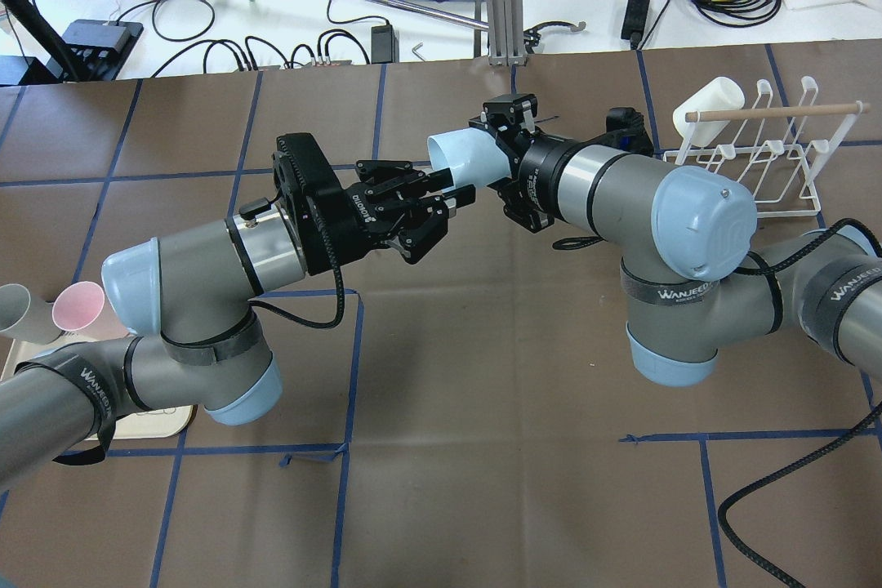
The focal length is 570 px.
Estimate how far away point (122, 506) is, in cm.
77.6
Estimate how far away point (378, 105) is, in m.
1.046
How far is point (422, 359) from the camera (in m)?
0.842
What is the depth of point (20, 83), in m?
1.143
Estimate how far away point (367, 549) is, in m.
0.740
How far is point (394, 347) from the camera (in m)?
0.858
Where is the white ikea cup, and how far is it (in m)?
(719, 93), 0.817 m
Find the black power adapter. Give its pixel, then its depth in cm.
(385, 44), 120.2 cm
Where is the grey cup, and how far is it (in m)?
(9, 309), 0.859 m
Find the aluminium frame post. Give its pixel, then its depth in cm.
(505, 17), 97.1 cm
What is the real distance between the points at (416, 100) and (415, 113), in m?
0.030
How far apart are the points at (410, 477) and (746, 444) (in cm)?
45.6
